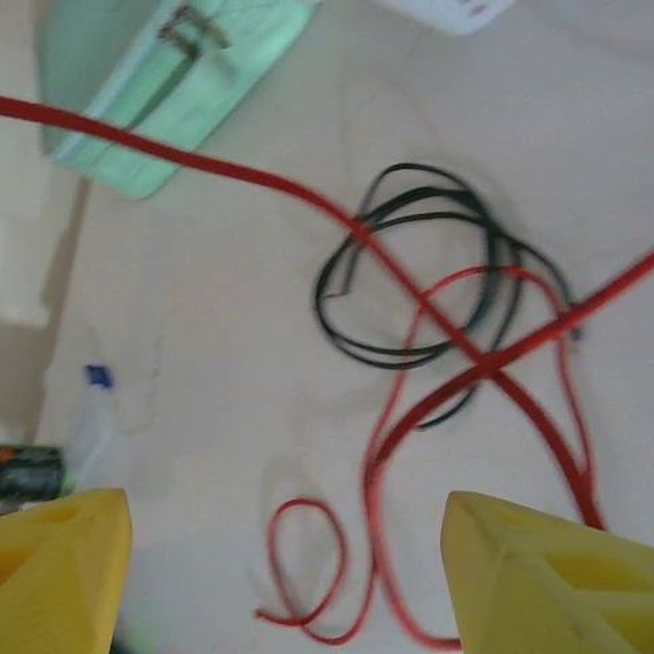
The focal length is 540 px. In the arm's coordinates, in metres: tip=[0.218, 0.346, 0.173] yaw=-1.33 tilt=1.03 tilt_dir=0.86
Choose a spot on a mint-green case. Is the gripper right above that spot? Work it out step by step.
Mint-green case: at (126, 64)
Spot straight below the gripper: (568, 508)
Gap right in the picture ≈ -0.210 m
Gap up in the picture ≈ 0.281 m
Picture right, in the arm's axes = (cos(yaw), sin(yaw)) = (cos(-1.33), sin(-1.33)) = (0.238, -0.971)
Picture up, in the arm's axes = (-sin(yaw), cos(yaw)) = (0.971, 0.238)
Move = gap right × picture right + gap up × picture up = -0.210 × (0.238, -0.971) + 0.281 × (0.971, 0.238) = (0.223, 0.271) m
Target = tip + move = (0.218, 0.346) + (0.223, 0.271) = (0.441, 0.617) m
Distance to move = √(0.223² + 0.271²) = 0.351 m
Lined up (within 0.02 m)? 0.351 ≥ 0.02, so no
